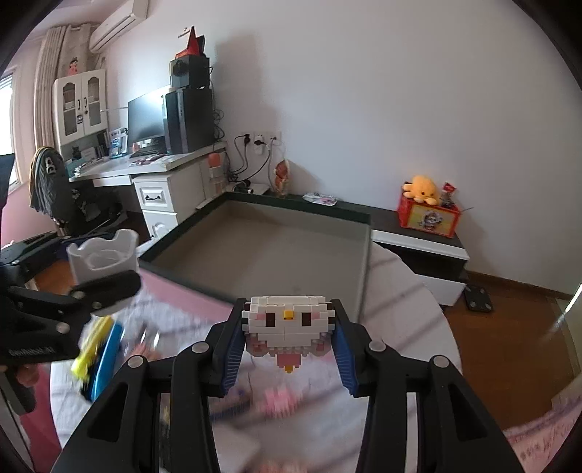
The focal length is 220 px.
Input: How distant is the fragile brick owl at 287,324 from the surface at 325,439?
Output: about 0.14 metres
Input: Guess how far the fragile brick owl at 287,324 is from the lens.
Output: about 0.09 metres
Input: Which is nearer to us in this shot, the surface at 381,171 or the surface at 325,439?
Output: the surface at 325,439
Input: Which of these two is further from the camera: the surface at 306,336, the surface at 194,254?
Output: the surface at 194,254
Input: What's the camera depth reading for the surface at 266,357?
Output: about 0.21 metres
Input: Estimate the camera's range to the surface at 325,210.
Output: about 0.37 metres
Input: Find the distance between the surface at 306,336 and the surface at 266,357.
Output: about 0.14 metres
